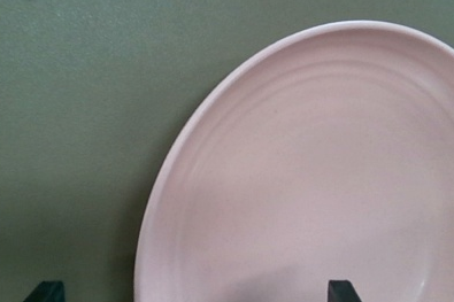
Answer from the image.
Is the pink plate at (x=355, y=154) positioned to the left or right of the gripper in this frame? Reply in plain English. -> Relative to the gripper, the pink plate at (x=355, y=154) is on the right.
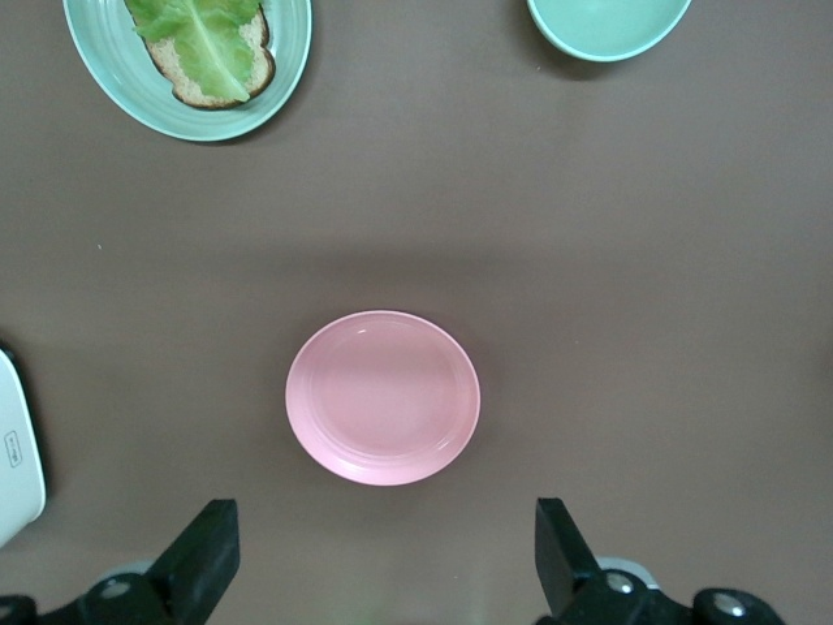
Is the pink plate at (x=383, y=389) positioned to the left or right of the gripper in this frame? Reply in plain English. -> Relative to the gripper, the pink plate at (x=383, y=389) is on the left.
